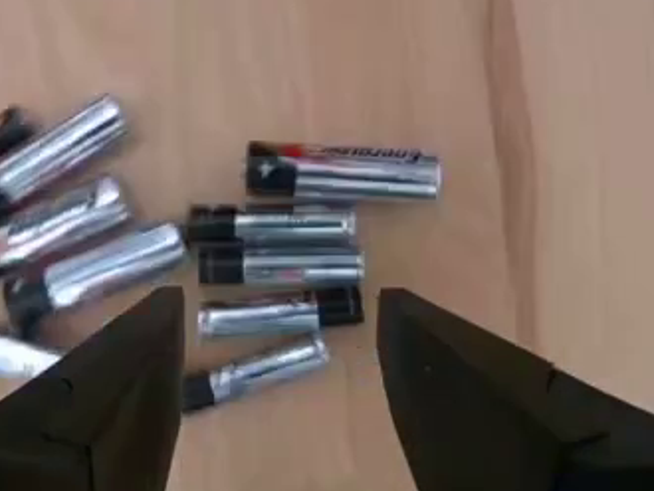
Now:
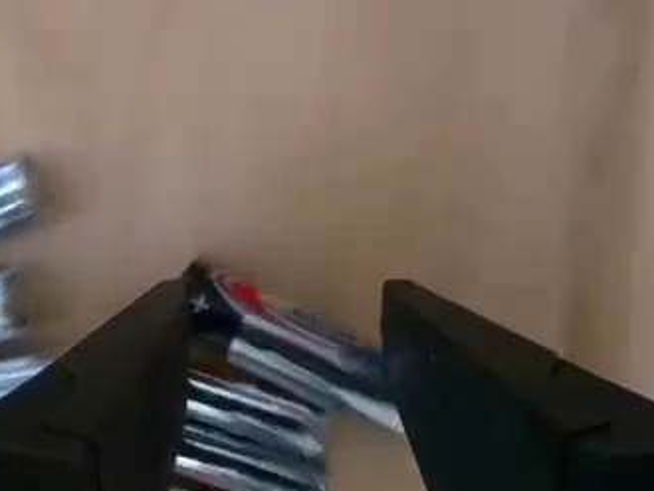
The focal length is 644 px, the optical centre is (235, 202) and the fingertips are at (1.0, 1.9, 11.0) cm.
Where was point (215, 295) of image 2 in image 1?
[275, 159]
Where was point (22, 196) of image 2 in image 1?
[117, 120]
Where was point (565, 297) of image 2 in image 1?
[495, 138]
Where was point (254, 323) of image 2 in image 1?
[306, 168]
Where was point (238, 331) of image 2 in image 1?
[294, 174]
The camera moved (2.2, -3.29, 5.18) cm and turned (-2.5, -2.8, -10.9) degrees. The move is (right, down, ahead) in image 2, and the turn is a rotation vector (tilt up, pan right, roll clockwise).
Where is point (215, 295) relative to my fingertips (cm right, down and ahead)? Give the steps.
Match in image 1: (275, 159)
Lens distortion: small
Corrected for the turn = (275, 159) rotated by (2.5, 2.8, 10.9) degrees = (317, 142)
Shift in y = 142 - 295 = -153 px
Pixels from centre = 142 - 202 = -60 px
Depth = (focal length · move down - pixels from centre · move ahead) / shift = (644 · (-3.29) - (-60) · 5.18) / (-153) = (-2118.76 - (-310.8)) / (-153) = -1807.96 / (-153) = 11.8 cm
Right of the camera = (x - centre x) · depth / focal length = (215 - 235) · 11.8 / 644 = -0.4 cm
Down from the camera = (y - centre y) · depth / focal length = (295 - 202) · 11.8 / 644 = 1.7 cm
Offset = (right, down, depth) - fingertips = (-0.4, 1.7, 11.8) - (1.0, 1.9, 11.0) = (-1.4, -0.2, 0.8) cm
Between the fingers? maybe
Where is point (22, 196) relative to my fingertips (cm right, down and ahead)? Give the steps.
Match in image 1: (117, 120)
Lens distortion: small
Corrected for the turn = (117, 120) rotated by (2.5, 2.8, 10.9) degrees = (169, 74)
Shift in x = 169 - 22 = 147 px
Pixels from centre = 169 - 235 = -66 px
Depth = (focal length · move right - pixels from centre · move ahead) / shift = (644 · 2.2 - (-66) · 5.18) / 147 = (1416.8 - (-341.88)) / 147 = 1758.68 / 147 = 12.0 cm
Right of the camera = (x - centre x) · depth / focal length = (22 - 235) · 12.0 / 644 = -4.0 cm
Down from the camera = (y - centre y) · depth / focal length = (196 - 202) · 12.0 / 644 = -0.1 cm
Offset = (right, down, depth) - fingertips = (-4.0, -0.1, 12.0) - (1.0, 1.9, 11.0) = (-5.0, -2.0, 1.0) cm
Between the fingers? no
